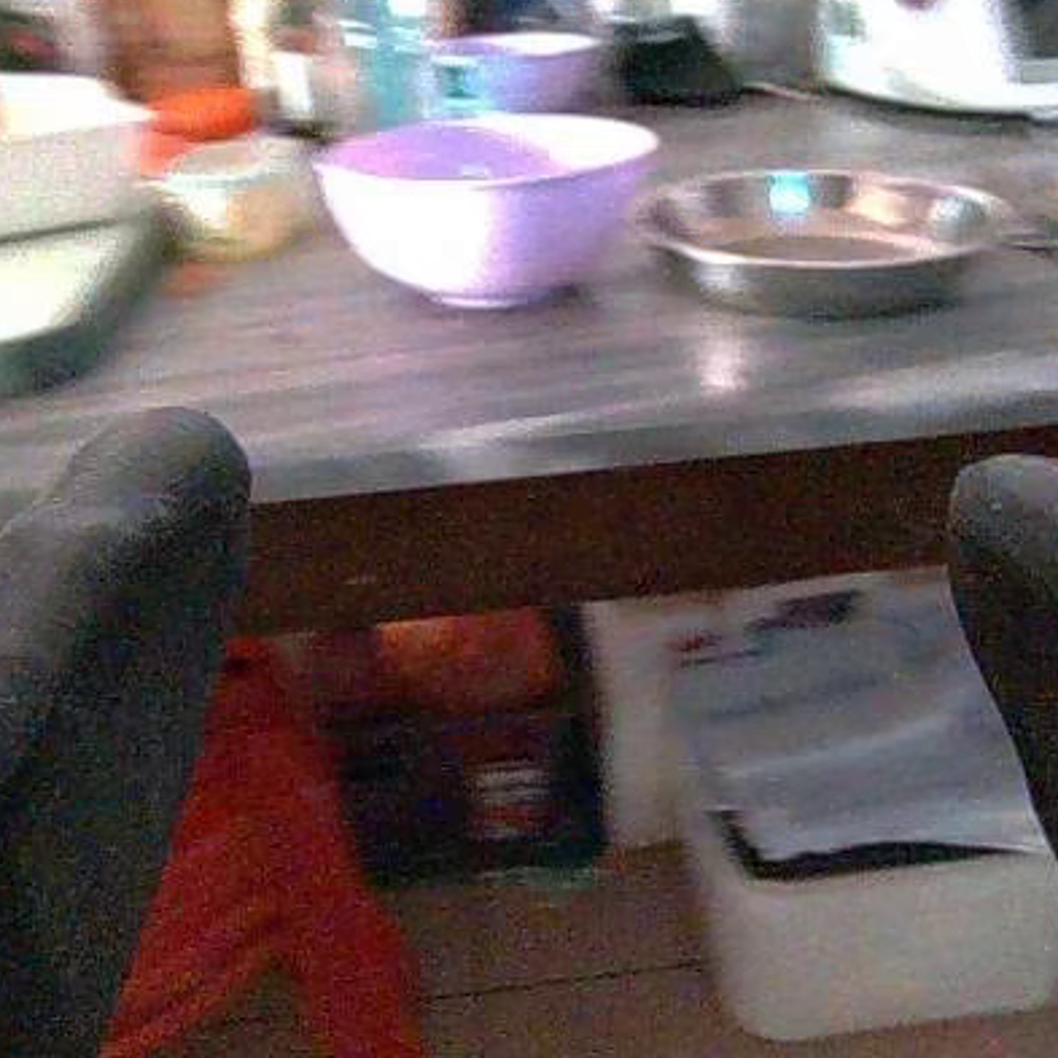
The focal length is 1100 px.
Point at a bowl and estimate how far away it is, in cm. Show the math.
Pixel: (488, 211)
Edges: (338, 228), (633, 196)
Size in pixels = sqrt((633 - 338)^2 + (228 - 196)^2) = 297 px
Physical size: about 11.9 cm
Distance = focal length * physical size / size in pixels = 1100 * 11.9 / 297 = 44.1 cm
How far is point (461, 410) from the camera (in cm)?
37.3
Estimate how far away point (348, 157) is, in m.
0.477
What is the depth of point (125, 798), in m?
0.072
